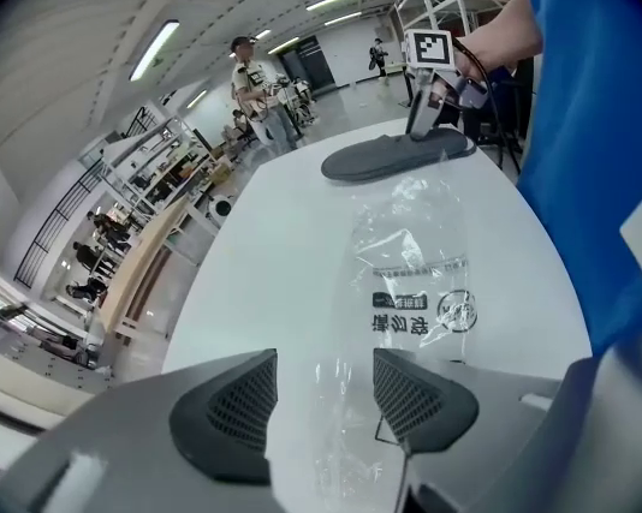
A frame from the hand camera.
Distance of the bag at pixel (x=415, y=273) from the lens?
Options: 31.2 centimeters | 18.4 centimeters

18.4 centimeters

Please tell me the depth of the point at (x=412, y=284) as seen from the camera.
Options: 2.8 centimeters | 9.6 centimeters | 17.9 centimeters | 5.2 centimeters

17.9 centimeters

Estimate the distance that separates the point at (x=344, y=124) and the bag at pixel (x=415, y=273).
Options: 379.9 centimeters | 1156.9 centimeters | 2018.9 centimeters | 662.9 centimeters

379.9 centimeters

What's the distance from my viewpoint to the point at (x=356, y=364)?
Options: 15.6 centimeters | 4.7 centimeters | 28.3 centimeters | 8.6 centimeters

15.6 centimeters

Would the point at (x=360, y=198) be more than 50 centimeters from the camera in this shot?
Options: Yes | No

No

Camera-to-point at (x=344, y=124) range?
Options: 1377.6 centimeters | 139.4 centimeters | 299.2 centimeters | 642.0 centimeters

299.2 centimeters

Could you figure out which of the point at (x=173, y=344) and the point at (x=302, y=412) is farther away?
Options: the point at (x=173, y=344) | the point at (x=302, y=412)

the point at (x=173, y=344)

